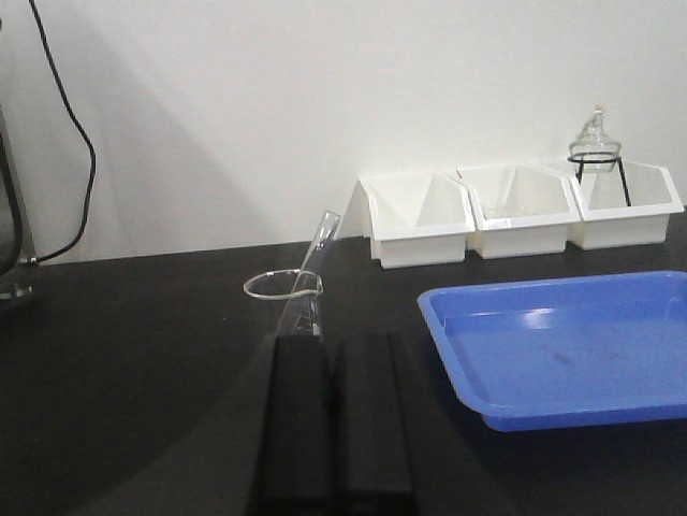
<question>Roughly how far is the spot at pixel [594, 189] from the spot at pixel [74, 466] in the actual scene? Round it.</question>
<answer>90 cm</answer>
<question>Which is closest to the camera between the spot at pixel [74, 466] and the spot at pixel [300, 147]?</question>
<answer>The spot at pixel [74, 466]</answer>
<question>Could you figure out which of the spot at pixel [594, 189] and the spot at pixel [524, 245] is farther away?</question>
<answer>The spot at pixel [594, 189]</answer>
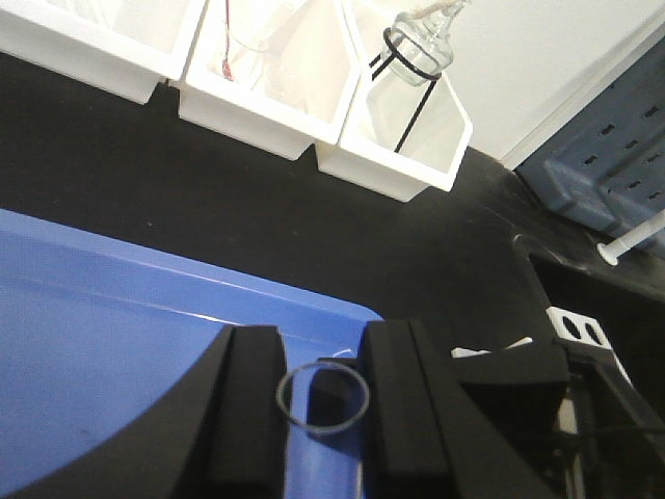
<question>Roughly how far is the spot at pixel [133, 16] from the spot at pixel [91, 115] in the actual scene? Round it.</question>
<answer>16 cm</answer>
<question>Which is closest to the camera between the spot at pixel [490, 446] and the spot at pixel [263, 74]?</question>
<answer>The spot at pixel [490, 446]</answer>
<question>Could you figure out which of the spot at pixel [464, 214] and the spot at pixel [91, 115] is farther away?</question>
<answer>The spot at pixel [464, 214]</answer>
